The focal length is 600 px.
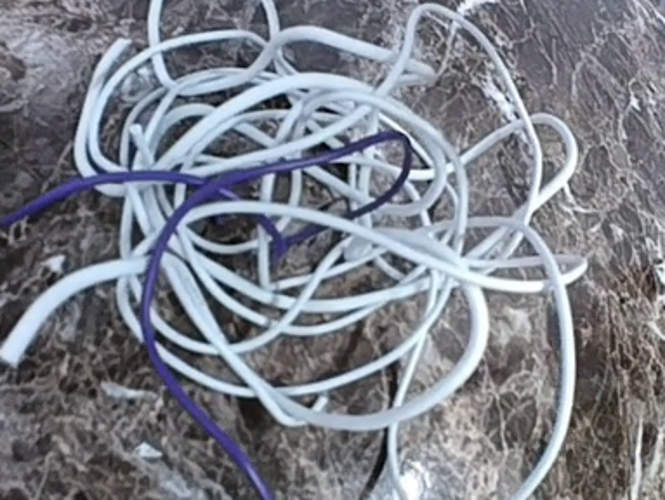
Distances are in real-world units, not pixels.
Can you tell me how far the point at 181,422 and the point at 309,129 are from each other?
7.4 cm

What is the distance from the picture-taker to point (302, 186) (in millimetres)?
149

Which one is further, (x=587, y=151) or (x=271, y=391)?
(x=587, y=151)

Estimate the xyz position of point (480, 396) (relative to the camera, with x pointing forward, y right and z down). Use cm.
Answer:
(14.5, 3.8, 3.7)

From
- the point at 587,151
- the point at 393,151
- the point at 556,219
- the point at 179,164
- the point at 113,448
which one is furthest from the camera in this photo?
the point at 587,151

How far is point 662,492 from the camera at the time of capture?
15.6cm

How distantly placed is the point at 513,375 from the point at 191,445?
0.09 metres

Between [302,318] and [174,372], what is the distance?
0.03m

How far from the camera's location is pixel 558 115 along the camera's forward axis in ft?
0.70

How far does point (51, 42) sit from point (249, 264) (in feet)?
0.27

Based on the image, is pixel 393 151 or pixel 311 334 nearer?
pixel 311 334

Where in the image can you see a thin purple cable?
(150, 285)

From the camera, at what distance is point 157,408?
0.11m

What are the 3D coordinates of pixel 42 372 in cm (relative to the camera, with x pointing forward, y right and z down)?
(10.7, -5.7, 2.4)

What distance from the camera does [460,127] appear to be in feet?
0.61

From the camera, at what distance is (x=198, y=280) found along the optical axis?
0.409 ft

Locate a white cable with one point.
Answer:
(323, 243)

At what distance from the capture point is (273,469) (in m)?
0.12

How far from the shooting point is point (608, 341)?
172mm
